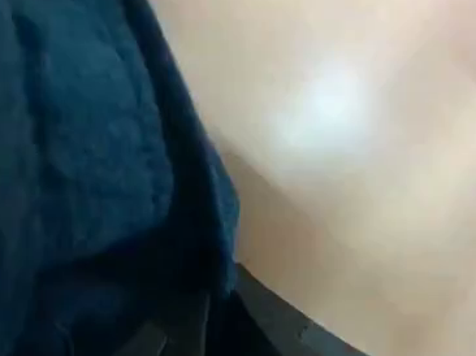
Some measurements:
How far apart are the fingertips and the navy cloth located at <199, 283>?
Something like 0.016 m.
